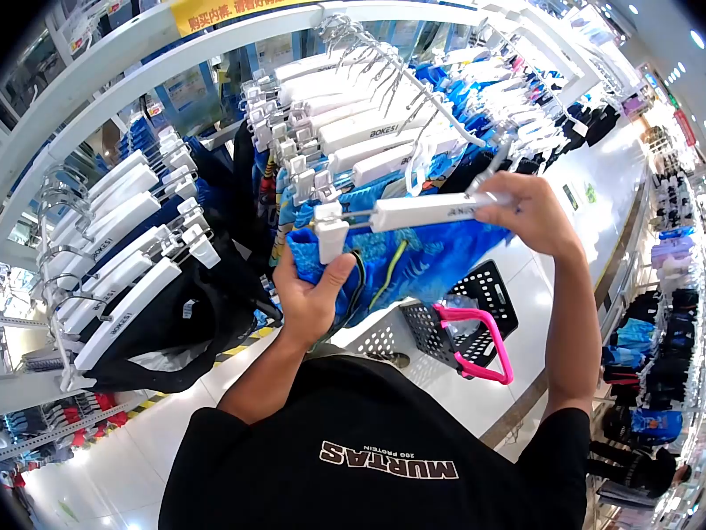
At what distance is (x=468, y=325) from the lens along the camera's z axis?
59.53 inches

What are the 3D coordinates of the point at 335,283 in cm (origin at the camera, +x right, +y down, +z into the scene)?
(-1.7, 1.8, 26.0)

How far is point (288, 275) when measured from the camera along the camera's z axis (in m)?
0.263

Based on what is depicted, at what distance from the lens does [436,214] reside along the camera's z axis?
0.827 feet

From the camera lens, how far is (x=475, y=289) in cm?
146.5

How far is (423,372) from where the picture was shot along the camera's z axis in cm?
165.1

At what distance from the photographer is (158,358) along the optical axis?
0.344m

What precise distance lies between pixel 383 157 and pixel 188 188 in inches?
8.79

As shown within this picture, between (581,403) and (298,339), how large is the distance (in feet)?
1.281

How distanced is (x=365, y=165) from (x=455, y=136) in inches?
5.69

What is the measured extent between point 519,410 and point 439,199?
8.252 feet

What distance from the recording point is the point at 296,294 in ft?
0.872

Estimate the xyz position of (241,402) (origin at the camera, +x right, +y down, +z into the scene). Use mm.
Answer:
(-160, 188, 320)

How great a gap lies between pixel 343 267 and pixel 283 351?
127mm

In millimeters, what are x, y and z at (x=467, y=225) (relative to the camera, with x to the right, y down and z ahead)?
(142, -51, 314)

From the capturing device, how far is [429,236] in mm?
300

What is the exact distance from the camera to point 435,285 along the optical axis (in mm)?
534

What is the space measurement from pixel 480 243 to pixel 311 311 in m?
0.267
